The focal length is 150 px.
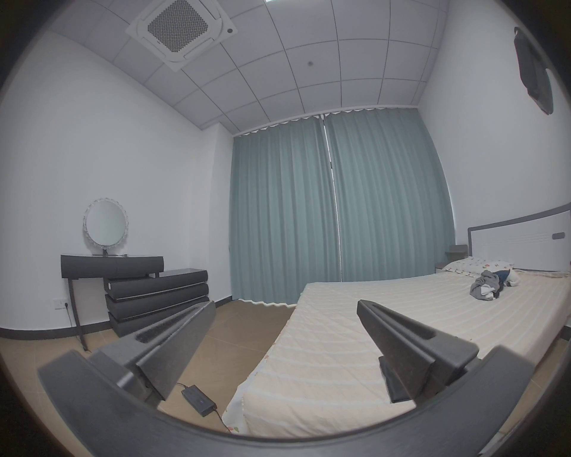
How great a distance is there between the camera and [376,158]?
6.038 ft

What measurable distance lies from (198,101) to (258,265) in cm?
260.9

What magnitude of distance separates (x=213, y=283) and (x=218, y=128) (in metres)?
2.462

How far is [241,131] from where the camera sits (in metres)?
2.521

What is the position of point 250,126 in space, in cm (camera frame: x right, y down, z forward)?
(-61.8, -182.1, 241.7)

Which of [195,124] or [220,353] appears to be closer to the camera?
[220,353]

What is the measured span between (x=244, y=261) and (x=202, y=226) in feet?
2.624

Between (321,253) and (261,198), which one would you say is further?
(261,198)

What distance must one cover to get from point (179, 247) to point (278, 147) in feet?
6.962

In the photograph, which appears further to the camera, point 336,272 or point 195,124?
point 195,124

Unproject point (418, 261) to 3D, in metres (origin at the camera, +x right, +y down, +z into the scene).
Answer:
(1.705, 0.420, 1.570)

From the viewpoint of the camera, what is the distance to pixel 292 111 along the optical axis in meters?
2.121

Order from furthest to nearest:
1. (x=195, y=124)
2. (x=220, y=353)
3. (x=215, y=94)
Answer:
1. (x=195, y=124)
2. (x=215, y=94)
3. (x=220, y=353)

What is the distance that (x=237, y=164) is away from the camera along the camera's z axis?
252.1cm

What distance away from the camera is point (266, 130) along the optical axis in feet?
7.973

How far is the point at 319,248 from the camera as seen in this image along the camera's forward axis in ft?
6.444

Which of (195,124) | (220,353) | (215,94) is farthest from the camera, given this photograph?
(195,124)

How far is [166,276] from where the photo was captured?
4.445ft

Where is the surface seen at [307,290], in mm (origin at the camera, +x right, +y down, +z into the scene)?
(203, 561, 1327)

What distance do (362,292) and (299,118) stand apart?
2.654 m

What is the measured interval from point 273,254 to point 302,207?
30.03 inches

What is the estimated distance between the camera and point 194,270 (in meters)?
1.815

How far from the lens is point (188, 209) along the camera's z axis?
6.822ft
